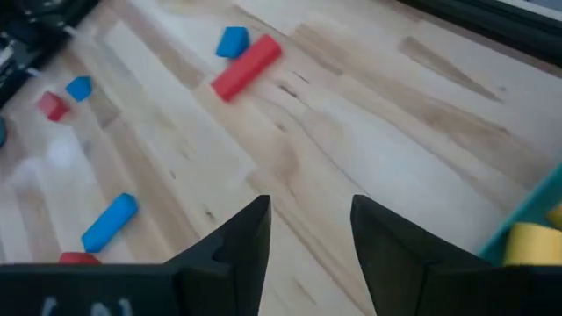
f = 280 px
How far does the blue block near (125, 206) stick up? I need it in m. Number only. 0.016
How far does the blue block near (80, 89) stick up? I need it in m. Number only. 0.019
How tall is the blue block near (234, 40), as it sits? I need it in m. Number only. 0.022
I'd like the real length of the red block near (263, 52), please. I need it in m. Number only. 0.089
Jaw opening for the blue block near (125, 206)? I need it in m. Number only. 0.027
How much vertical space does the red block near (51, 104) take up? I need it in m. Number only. 0.016
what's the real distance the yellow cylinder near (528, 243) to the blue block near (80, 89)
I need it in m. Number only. 0.578
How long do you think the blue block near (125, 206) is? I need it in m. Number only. 0.080
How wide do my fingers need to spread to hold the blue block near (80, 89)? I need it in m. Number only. 0.040
